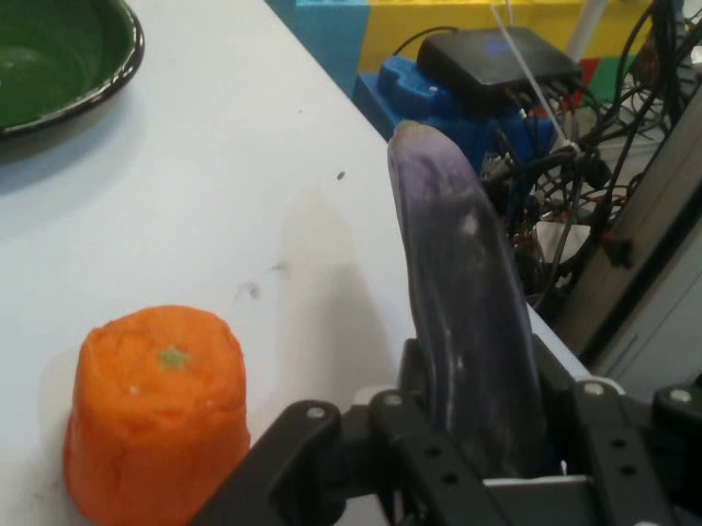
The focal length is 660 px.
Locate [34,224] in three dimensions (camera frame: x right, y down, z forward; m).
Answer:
(-0.139, -0.017, 0.294)

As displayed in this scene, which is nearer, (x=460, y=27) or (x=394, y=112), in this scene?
(x=394, y=112)

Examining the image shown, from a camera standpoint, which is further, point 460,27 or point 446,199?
point 460,27

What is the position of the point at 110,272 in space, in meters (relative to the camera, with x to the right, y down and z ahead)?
(-0.103, 0.004, 0.283)

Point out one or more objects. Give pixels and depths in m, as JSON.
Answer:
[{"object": "eggplant", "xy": [466, 330], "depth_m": 0.164}]

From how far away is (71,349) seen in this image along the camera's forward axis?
25.2 centimetres

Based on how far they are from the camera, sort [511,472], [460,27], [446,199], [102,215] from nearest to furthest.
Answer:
[511,472], [446,199], [102,215], [460,27]

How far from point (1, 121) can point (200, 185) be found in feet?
0.344

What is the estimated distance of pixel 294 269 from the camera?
310mm

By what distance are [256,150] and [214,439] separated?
0.221m

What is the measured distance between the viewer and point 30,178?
1.035 ft

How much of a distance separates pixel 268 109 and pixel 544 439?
0.996 ft

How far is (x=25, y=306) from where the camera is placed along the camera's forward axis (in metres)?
0.261

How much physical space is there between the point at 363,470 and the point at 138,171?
24.1 centimetres

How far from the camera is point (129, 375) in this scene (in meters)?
0.180

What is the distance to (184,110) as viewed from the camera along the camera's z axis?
15.27 inches

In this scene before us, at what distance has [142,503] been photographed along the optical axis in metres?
0.188

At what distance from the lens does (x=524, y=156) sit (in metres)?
1.006
